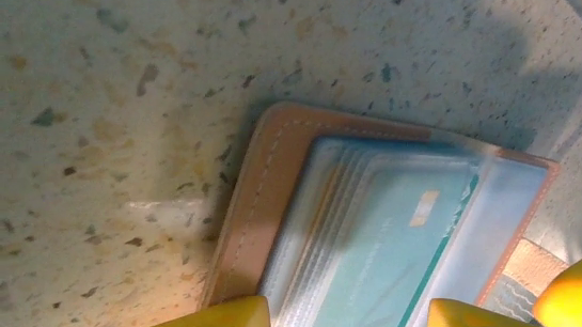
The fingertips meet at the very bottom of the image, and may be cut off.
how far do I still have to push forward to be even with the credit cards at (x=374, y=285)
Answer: 0.021 metres
